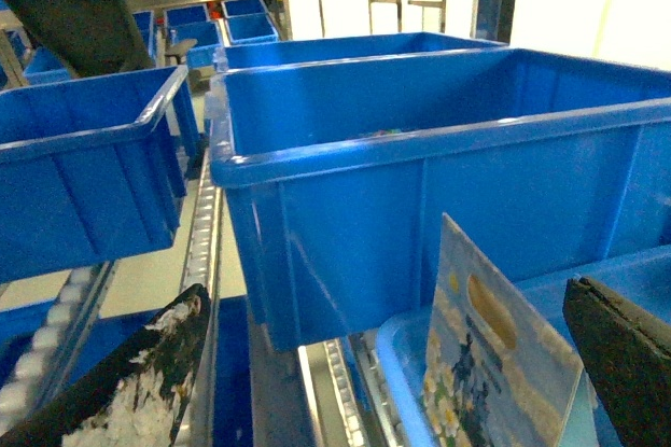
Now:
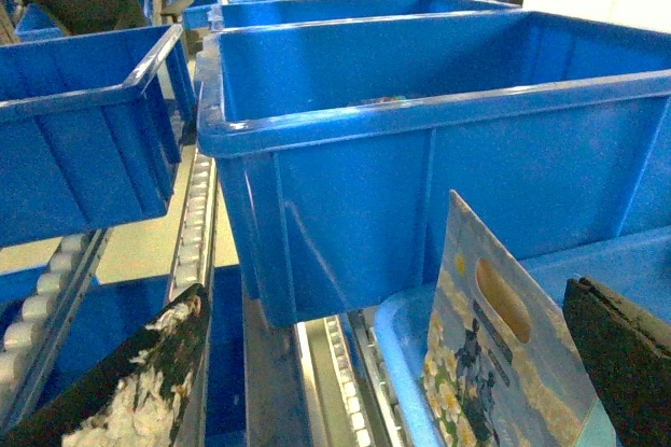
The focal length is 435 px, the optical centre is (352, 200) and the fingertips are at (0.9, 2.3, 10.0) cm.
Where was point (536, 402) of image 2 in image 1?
[524, 405]
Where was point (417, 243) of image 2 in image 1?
[414, 269]
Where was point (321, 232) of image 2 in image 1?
[323, 257]
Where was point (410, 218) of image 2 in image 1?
[407, 244]
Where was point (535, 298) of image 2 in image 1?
[519, 307]
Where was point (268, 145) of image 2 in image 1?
[274, 177]
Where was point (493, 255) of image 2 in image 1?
[482, 270]
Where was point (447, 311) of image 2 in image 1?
[443, 328]
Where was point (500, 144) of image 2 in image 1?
[489, 172]
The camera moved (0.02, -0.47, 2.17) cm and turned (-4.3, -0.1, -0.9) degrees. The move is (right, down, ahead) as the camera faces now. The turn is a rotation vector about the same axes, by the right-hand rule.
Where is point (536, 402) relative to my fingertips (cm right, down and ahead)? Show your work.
Match in image 1: (524, 405)
Lens distortion: small
Without the rotation = (524, 405) rotated by (4.3, 0.1, 0.9) degrees = (517, 369)
Shift in y = 369 - 402 = -33 px
Pixels from centre = 369 - 200 = 169 px
Depth = (focal length * move down - pixels from centre * move ahead) / shift = (435 * (-0.47) - 169 * 2.17) / (-33) = (-204.45 - 366.73) / (-33) = -571.18 / (-33) = 17.3 cm
Right of the camera ≈ 7.4 cm
Down from the camera ≈ 8.2 cm
Offset = (right, down, depth) - fingertips = (7.4, 8.2, 17.3) - (0.9, 2.3, 10.0) = (6.5, 5.9, 7.3) cm
Between the fingers? no
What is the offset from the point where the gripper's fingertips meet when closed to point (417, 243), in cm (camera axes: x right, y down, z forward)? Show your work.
Match in image 1: (414, 269)
Lens distortion: small
Without the rotation = (414, 269) rotated by (4.3, 0.1, 0.9) degrees = (413, 237)
Shift in y = 237 - 243 = -6 px, too small to triangulate
Depth ≈ 32.7 cm
Right of the camera = (x - centre x) * depth / focal length = (417 - 352) * 32.7 / 435 = 4.9 cm
Down from the camera = (y - centre y) * depth / focal length = (243 - 200) * 32.7 / 435 = 3.2 cm
Offset = (right, down, depth) - fingertips = (4.9, 3.2, 32.7) - (0.9, 2.3, 10.0) = (4.0, 0.9, 22.7) cm
Between the fingers? no
